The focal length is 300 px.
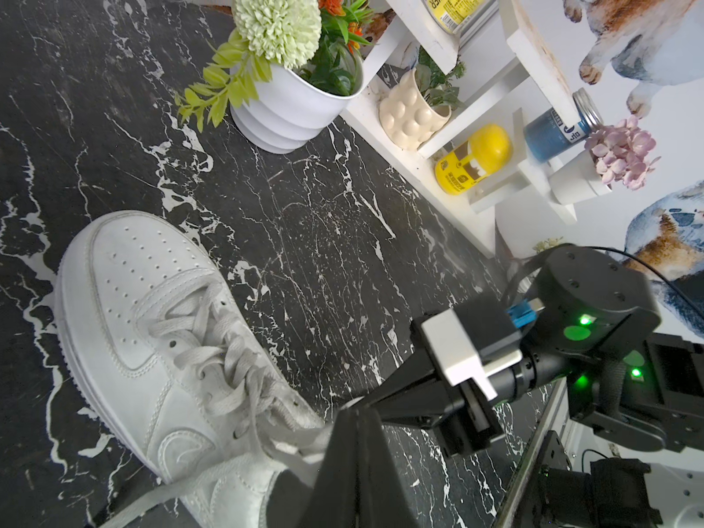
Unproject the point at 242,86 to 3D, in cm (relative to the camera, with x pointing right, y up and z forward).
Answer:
(-8.3, 12.7, 22.4)

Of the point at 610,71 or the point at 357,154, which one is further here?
the point at 610,71

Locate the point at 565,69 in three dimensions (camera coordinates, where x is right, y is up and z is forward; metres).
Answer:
(0.415, 0.353, 0.553)

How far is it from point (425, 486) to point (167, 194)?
1.278 ft

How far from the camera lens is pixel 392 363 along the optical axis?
36.1 cm

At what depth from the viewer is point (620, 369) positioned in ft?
0.78

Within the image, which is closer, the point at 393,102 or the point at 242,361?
the point at 242,361

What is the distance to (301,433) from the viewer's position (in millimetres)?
168

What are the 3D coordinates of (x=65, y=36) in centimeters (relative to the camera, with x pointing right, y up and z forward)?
(-25.2, 18.8, 26.2)

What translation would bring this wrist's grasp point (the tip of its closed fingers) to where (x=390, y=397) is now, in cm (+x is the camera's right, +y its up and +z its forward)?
(2.8, -5.0, 13.7)

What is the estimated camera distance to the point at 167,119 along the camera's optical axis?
0.961 ft

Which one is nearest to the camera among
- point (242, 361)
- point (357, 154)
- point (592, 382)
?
point (242, 361)

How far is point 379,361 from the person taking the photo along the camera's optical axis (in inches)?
13.78

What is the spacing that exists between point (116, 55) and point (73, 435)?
30.6 centimetres

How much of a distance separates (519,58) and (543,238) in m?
0.42

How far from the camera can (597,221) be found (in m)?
0.57

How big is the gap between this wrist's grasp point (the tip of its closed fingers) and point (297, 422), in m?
0.09

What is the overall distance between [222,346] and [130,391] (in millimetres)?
58

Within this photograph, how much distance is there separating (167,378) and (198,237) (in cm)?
13.2

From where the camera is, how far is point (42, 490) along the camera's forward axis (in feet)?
0.58

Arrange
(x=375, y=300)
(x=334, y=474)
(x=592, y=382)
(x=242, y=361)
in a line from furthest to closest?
(x=375, y=300), (x=592, y=382), (x=242, y=361), (x=334, y=474)

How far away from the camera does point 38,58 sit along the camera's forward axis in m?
0.24

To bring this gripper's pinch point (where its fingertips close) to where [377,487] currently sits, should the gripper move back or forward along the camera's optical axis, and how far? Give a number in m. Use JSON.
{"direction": "back", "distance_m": 0.032}

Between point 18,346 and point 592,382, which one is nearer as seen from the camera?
point 18,346

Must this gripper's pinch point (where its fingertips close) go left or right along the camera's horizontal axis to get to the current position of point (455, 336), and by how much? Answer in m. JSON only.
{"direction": "right", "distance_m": 0.058}

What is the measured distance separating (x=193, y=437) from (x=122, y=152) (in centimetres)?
23.2

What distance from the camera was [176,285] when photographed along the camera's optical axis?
192mm
